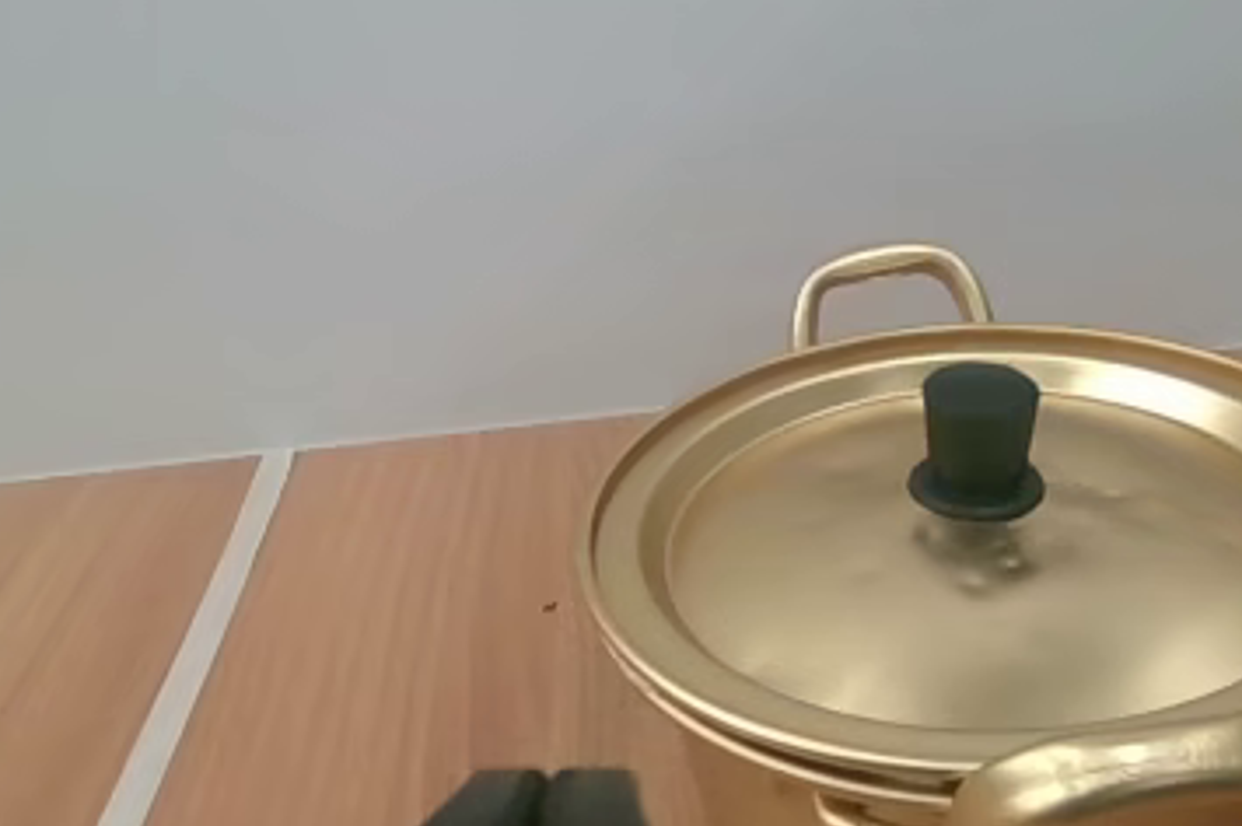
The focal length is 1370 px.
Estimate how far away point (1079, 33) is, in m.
0.434
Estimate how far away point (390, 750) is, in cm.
34.6
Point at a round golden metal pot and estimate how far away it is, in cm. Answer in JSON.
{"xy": [1002, 750], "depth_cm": 21.3}
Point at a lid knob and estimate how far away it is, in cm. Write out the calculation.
Pixel: (977, 404)
Edges: (977, 362), (977, 519)
Size in pixels = 519 − 362 = 157 px
Physical size ≈ 3.2 cm
Depth = focal length × physical size ÷ size in pixels = 1370 × 3.2 ÷ 157 = 27.9 cm
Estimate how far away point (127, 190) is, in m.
0.448
